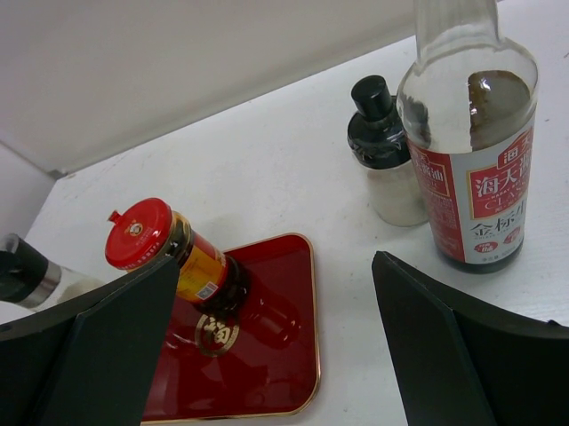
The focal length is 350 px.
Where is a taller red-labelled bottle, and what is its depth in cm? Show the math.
Position in the image: (467, 99)
Edge pixels: (405, 128), (532, 140)
Size in pixels = √((532 - 405)² + (140 - 128)²) = 128 px
True size ≈ 6.3 cm
Depth = focal length · true size / size in pixels = 350 · 6.3 / 128 = 17.2 cm
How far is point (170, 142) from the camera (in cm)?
63.3
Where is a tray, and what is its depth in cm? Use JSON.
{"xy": [252, 366], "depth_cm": 32.3}
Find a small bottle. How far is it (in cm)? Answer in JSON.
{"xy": [376, 135], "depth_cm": 25.7}
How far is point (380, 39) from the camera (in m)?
0.520
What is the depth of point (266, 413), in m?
0.293
